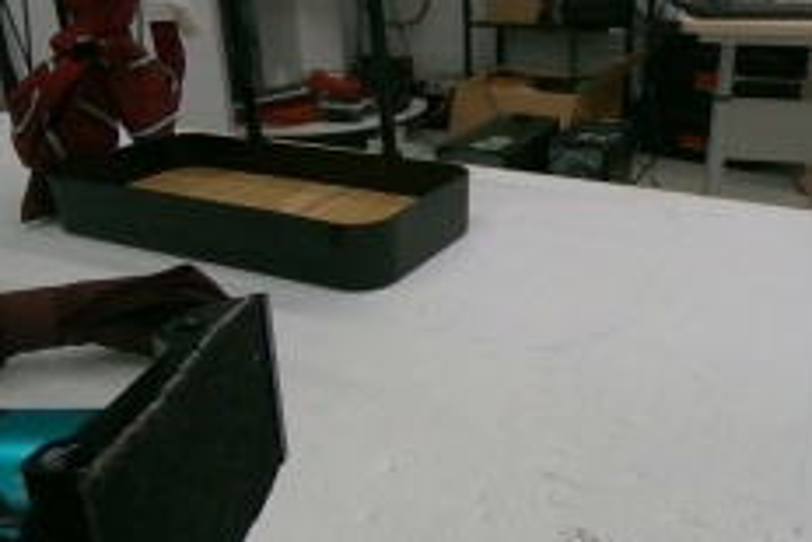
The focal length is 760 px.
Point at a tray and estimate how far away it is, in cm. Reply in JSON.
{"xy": [278, 225], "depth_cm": 31.7}
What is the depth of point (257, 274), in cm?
33.4
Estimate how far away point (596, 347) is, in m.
0.278
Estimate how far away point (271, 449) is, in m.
0.091
